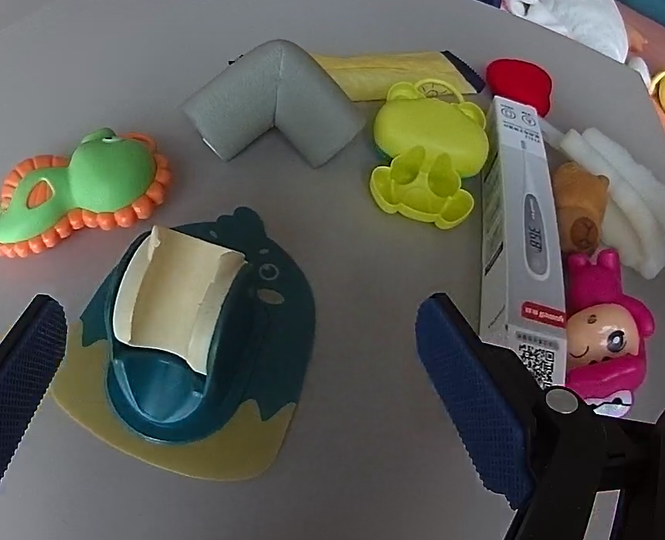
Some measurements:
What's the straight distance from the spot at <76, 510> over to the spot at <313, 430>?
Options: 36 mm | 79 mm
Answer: 79 mm
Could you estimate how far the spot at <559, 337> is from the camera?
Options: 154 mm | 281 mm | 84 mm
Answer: 154 mm
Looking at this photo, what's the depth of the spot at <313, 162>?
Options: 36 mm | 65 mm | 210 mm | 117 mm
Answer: 210 mm
